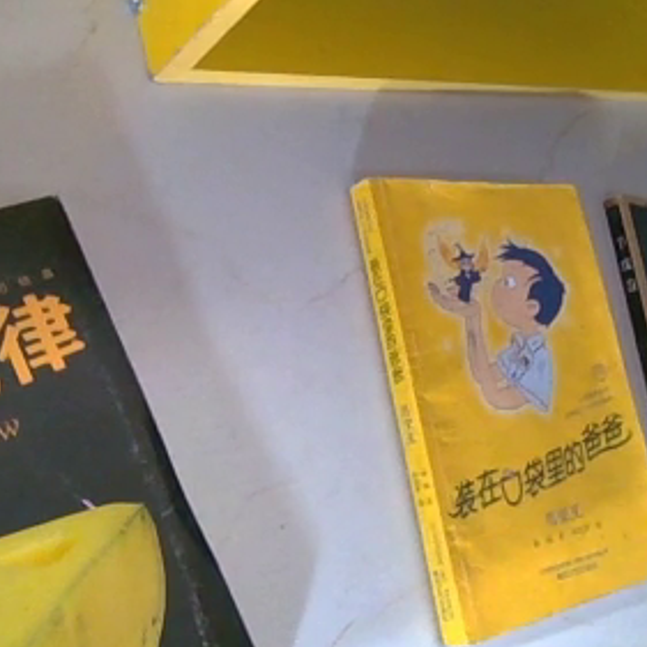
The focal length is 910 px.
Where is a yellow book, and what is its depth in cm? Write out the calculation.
Pixel: (539, 516)
Edges: (471, 184), (560, 608)
Span in pixels = √((560 - 471)² + (608 - 184)²) = 433 px
True span ≈ 20.6 cm
Depth = focal length × true span / span in pixels = 910 × 20.6 / 433 = 43.3 cm
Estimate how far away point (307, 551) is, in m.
0.36
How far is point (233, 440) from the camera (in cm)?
35.4
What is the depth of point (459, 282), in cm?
44.3
